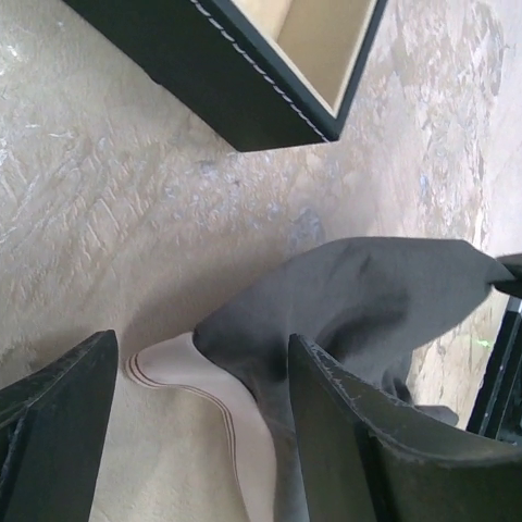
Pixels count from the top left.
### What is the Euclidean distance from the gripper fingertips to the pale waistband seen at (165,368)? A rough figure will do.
1 inch

